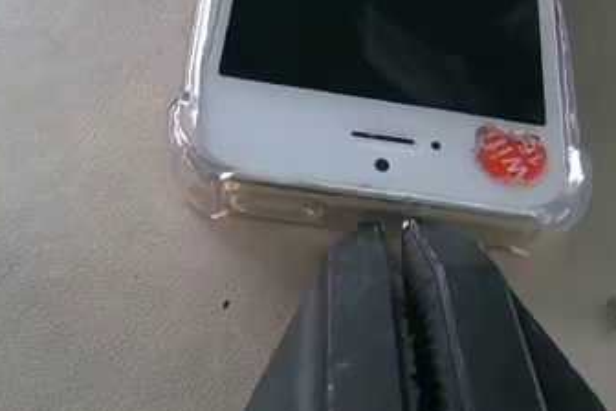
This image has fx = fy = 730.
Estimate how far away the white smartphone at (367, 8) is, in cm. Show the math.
Real size ~ 6.2 cm
Endpoints: (197, 8), (561, 8)
Size in pixels = 561 - 197 = 364 px
Depth = focal length * real size / size in pixels = 730 * 6.2 / 364 = 12.4 cm
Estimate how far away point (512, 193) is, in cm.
10.6
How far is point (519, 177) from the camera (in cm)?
10.8
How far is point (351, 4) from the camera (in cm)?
11.9
